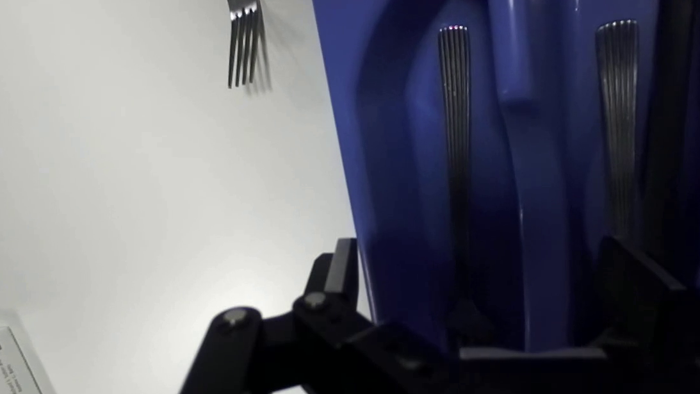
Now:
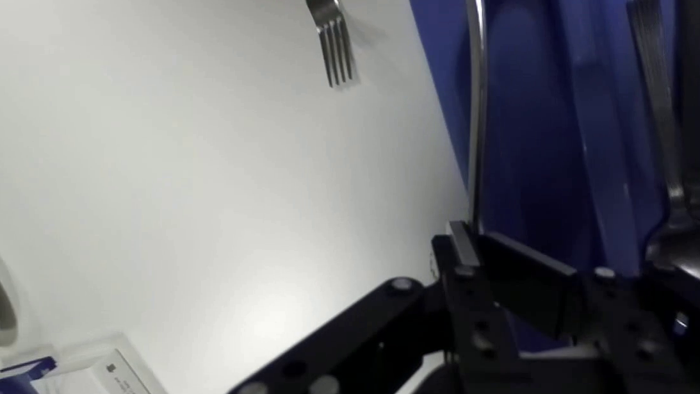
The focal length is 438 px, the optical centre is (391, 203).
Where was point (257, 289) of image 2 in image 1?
[146, 298]
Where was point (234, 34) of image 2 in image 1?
[145, 4]
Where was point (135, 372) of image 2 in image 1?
[24, 357]
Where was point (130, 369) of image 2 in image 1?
[20, 353]
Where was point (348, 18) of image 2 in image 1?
[264, 7]
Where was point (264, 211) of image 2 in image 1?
[160, 213]
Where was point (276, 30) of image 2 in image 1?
[188, 8]
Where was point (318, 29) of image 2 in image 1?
[232, 16]
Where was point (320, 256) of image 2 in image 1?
[212, 278]
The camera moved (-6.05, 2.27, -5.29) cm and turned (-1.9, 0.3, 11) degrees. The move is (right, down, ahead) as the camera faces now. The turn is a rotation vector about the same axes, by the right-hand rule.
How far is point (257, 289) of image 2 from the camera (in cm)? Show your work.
In image 1: (146, 298)
Lens distortion: small
Without the rotation = (146, 298) rotated by (1.9, -0.3, -11) degrees = (166, 328)
Shift in x = 166 - 257 = -91 px
Pixels from centre = 166 - 391 = -225 px
Depth = (focal length * move right - pixels from centre * move ahead) / shift = (438 * (-6.05) - (-225) * (-5.29)) / (-91) = (-2649.9 - 1190.25) / (-91) = -3840.15 / (-91) = 42.2 cm
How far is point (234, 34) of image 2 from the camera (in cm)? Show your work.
In image 1: (145, 4)
Lens distortion: small
Without the rotation = (145, 4) rotated by (1.9, -0.3, -11) degrees = (103, 38)
Shift in x = 103 - 234 = -131 px
Pixels from centre = 103 - 391 = -288 px
Depth = (focal length * move right - pixels from centre * move ahead) / shift = (438 * (-6.05) - (-288) * (-5.29)) / (-131) = (-2649.9 - 1523.52) / (-131) = -4173.42 / (-131) = 31.9 cm
